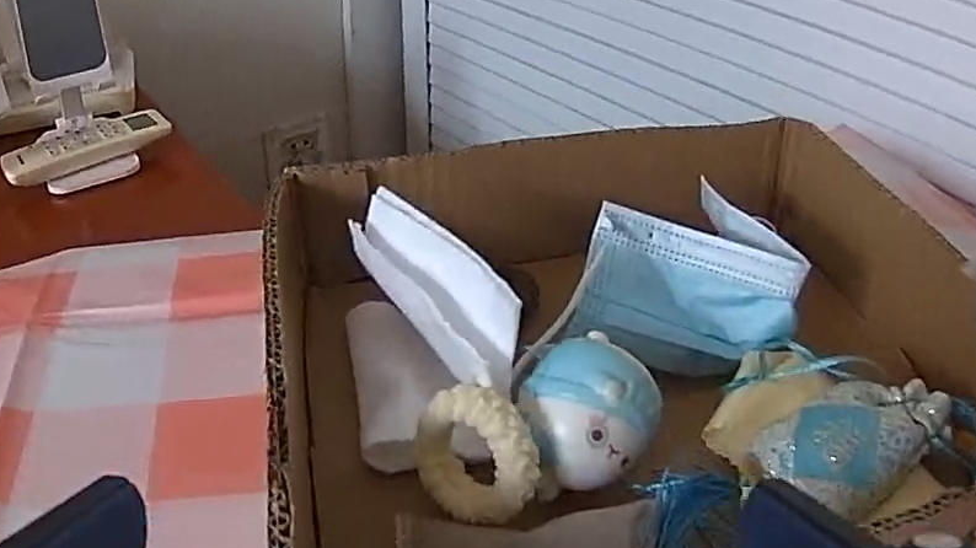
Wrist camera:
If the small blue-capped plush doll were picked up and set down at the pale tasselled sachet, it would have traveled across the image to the right.
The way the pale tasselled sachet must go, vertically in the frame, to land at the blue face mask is up.
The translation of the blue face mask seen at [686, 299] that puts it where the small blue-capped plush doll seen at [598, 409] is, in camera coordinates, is 47 millimeters to the left, 32 millimeters down and 71 millimeters back.
